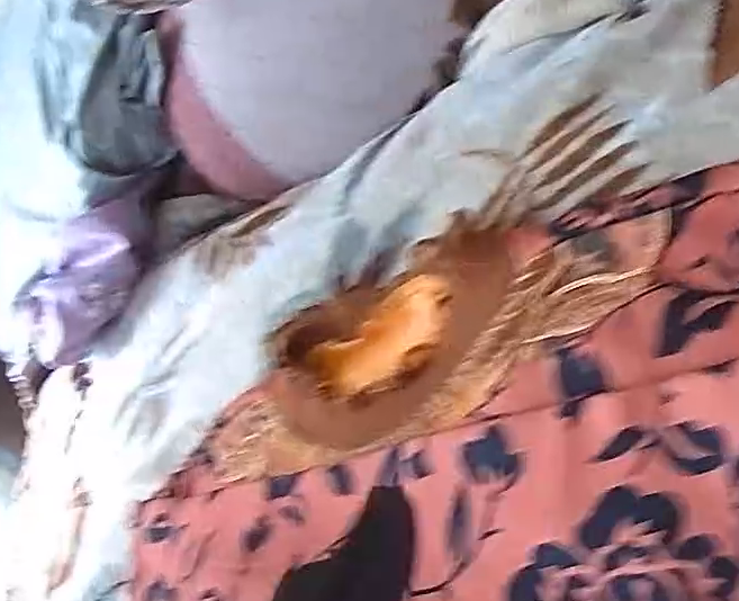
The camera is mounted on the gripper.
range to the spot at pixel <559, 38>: 36.5 cm
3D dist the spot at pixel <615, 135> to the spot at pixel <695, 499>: 17.9 cm
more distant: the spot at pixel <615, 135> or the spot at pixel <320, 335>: the spot at pixel <320, 335>
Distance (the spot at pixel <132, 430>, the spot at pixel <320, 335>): 30.0 cm
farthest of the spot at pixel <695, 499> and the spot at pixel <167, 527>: the spot at pixel <167, 527>
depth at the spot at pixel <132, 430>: 58.4 cm
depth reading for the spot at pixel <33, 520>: 74.8 cm
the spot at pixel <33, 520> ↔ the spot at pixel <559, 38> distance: 76.7 cm
